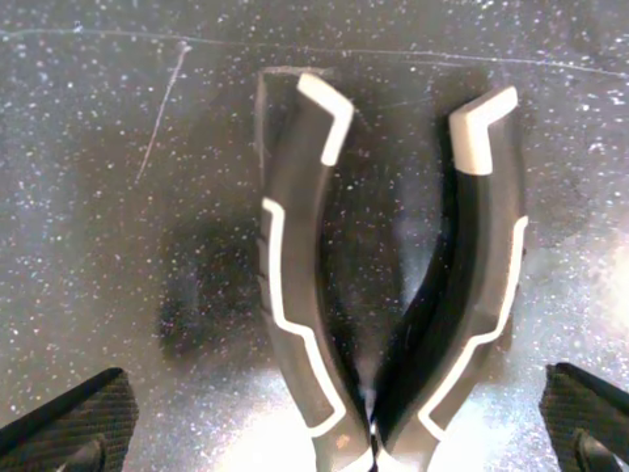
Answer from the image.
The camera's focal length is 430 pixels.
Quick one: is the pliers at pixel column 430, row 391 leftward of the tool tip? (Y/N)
N
